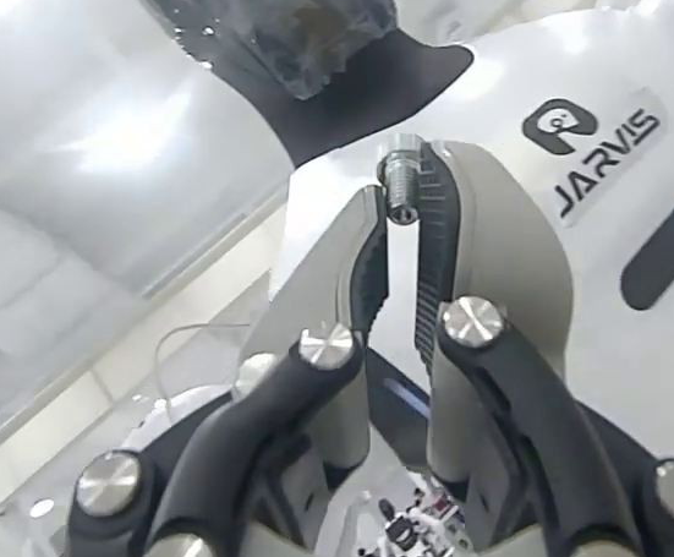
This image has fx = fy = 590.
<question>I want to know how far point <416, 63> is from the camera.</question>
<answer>0.361 m.</answer>
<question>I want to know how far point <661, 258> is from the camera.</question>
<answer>0.261 m.</answer>
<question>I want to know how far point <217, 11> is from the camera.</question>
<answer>0.356 m.</answer>
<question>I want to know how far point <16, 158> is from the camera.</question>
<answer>4.459 m.</answer>
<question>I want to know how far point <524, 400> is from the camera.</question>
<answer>0.080 m.</answer>
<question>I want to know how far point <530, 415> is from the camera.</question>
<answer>0.079 m.</answer>
